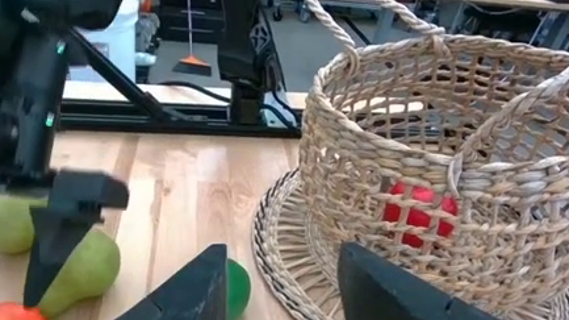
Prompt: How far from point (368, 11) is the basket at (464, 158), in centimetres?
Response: 386.9 cm

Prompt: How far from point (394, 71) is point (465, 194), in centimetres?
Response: 23.7 cm

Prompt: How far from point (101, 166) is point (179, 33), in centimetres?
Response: 289.2 cm

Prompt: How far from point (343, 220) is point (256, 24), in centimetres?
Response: 34.8 cm

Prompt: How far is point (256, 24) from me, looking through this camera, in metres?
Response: 0.620 m

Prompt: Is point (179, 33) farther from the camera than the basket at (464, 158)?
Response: yes

